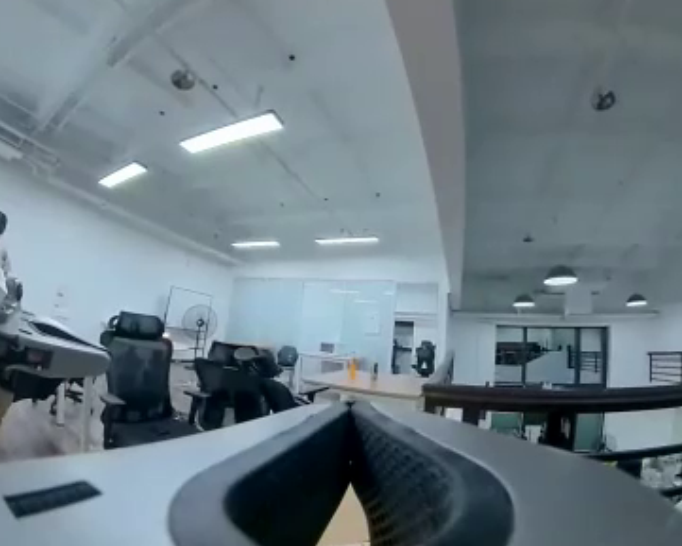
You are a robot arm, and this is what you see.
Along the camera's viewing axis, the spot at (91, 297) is 420 cm out.
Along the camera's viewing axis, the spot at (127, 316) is 175 cm out.
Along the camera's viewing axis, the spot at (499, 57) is 189 cm out.
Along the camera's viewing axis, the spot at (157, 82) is 258 cm out.
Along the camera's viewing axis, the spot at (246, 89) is 274 cm out.
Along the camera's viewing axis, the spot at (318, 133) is 336 cm out.
